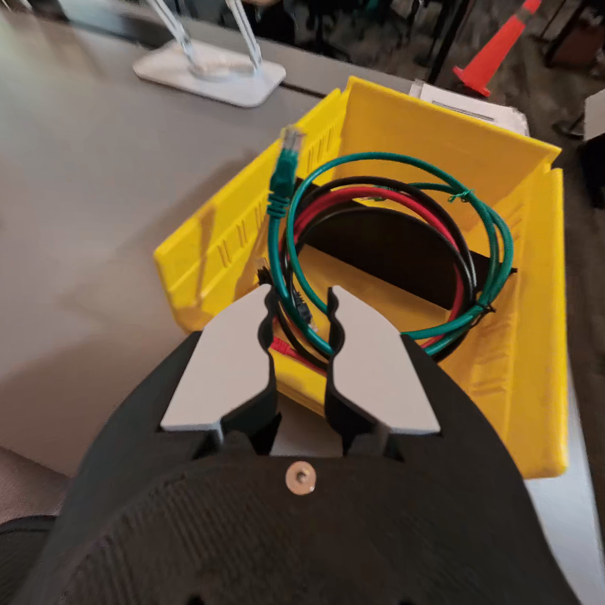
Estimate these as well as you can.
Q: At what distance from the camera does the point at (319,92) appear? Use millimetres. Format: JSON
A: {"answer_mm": 456}
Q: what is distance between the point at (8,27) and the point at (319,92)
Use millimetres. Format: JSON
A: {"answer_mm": 570}
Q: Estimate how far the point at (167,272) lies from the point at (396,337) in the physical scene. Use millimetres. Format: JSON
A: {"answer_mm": 126}
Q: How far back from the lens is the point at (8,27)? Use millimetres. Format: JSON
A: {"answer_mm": 455}
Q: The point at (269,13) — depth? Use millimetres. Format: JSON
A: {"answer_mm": 1623}
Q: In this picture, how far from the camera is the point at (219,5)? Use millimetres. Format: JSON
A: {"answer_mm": 2519}
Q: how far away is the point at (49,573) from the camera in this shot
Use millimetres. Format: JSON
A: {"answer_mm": 41}
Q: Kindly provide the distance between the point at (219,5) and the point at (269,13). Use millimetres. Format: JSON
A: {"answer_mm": 1540}
